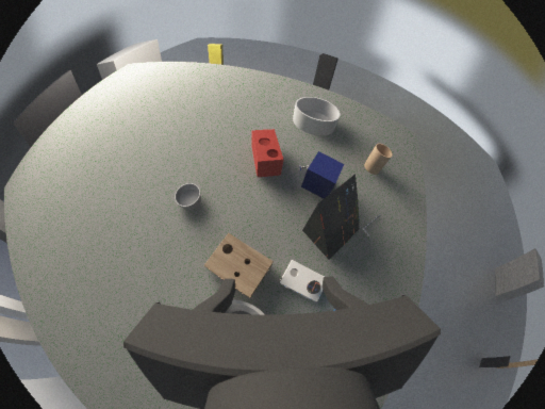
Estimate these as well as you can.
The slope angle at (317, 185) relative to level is 90 degrees.
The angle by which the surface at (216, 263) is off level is 0 degrees.
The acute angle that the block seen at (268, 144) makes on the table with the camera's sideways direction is 79 degrees.
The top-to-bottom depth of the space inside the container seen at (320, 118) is 4.2 centimeters.
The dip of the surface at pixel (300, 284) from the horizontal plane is 2 degrees.
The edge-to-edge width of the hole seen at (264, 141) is 2.2 centimeters.
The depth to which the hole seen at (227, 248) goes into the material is 1.7 centimeters.
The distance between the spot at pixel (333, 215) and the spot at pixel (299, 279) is 10.1 centimeters.
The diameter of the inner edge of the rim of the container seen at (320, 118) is 10.5 centimeters.
